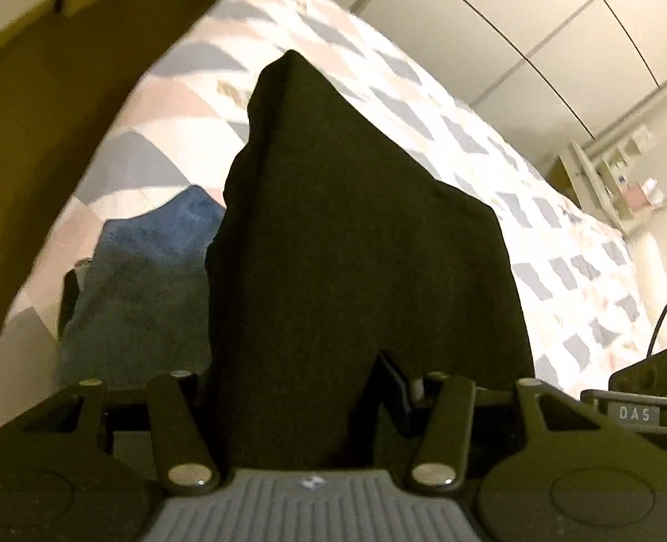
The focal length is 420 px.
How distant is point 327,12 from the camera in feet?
3.509

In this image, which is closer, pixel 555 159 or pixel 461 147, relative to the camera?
pixel 461 147

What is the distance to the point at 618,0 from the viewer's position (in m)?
1.586

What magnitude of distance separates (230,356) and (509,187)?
126.6 cm

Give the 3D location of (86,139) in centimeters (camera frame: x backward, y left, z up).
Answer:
(-112.3, 80.1, 42.3)

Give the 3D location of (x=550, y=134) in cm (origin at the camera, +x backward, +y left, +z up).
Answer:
(-242.3, -148.3, 91.0)

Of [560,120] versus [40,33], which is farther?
[560,120]

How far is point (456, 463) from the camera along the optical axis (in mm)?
65

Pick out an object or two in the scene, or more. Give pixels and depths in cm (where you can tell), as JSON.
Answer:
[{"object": "checked bed", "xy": [516, 167], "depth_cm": 135.6}, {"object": "folded black cloth garment", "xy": [354, 256]}]

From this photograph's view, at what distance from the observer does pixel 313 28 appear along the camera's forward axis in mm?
947

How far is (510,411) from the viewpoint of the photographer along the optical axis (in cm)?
8.5

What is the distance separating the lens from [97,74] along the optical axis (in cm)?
125.8

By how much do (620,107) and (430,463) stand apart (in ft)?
9.993

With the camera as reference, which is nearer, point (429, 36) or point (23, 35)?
point (23, 35)

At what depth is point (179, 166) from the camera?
0.503m

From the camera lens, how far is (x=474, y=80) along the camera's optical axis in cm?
221.7

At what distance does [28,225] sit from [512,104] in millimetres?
2592

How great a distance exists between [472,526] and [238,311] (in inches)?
3.14
